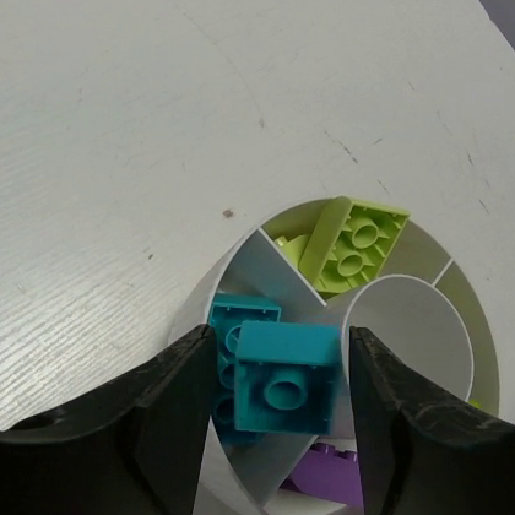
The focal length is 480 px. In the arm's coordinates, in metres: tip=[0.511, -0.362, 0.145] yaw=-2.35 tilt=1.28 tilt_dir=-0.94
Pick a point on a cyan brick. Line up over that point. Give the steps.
Cyan brick: at (285, 379)
Spot straight below the gripper: (273, 341)
Gap right in the picture ~ 0.005 m
Gap up in the picture ~ -0.012 m
Picture right, in the arm's axes = (cos(yaw), sin(yaw)) = (cos(-2.35), sin(-2.35)) = (-0.703, -0.711)
Picture up, in the arm's axes = (-sin(yaw), cos(yaw)) = (0.711, -0.703)
Move = gap right * picture right + gap up * picture up = 0.005 * (-0.703, -0.711) + (-0.012) * (0.711, -0.703) = (-0.012, 0.005) m
New position = tip + move = (0.511, -0.362) + (-0.012, 0.005) = (0.499, -0.357) m
Length of the move = sqrt((-0.012)**2 + 0.005**2) = 0.013 m
Lined up already (within 0.02 m)? 0.013 < 0.02, so yes
